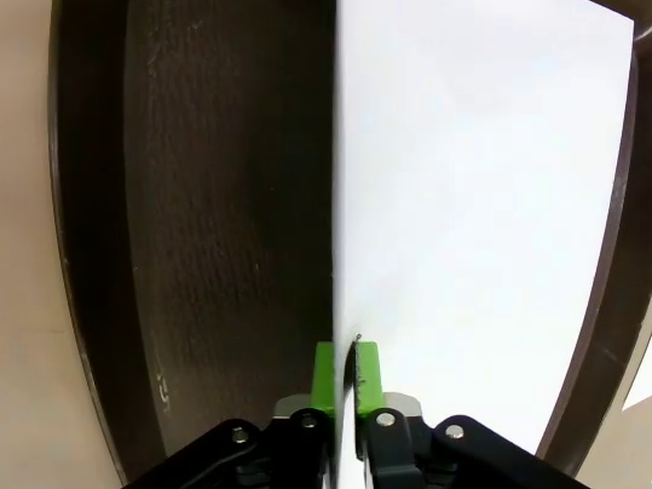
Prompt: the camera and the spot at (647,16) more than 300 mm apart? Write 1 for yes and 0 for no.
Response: 0

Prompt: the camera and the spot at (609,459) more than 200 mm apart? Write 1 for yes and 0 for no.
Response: 1

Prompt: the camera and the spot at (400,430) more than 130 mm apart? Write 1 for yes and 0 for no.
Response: 0

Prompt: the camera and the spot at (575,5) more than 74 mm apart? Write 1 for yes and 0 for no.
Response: 1

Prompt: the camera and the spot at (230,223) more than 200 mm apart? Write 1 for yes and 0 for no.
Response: 0

